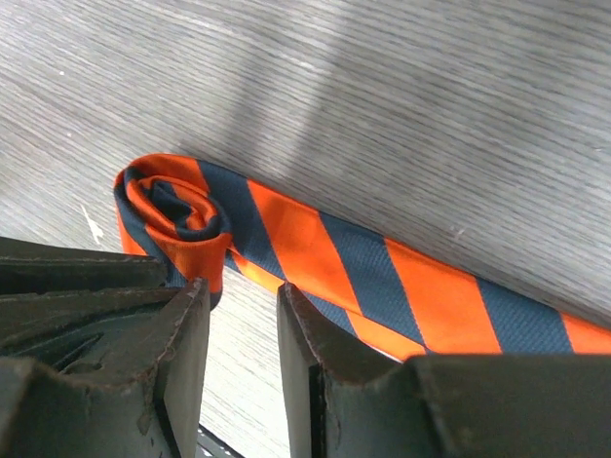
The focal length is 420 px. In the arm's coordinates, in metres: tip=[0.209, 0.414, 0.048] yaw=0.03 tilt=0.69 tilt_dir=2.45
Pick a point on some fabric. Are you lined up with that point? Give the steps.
Fabric: pixel (205, 219)
Where the gripper would land if lowered vertically: (272, 264)
Gap right in the picture ≈ -0.023 m
Gap up in the picture ≈ 0.018 m
Picture right, in the arm's axes = (cos(yaw), sin(yaw)) = (cos(0.03), sin(0.03)) = (1.000, 0.030)
Picture up, in the arm's axes = (-sin(yaw), cos(yaw)) = (-0.030, 1.000)
Move = gap right × picture right + gap up × picture up = -0.023 × (1.000, 0.030) + 0.018 × (-0.030, 1.000) = (-0.024, 0.017) m
Target = tip + move = (0.209, 0.414) + (-0.024, 0.017) = (0.185, 0.431) m
Length of the move = √((-0.024)² + 0.017²) = 0.029 m
Lined up (within 0.02 m)? 0.029 ≥ 0.02, so no
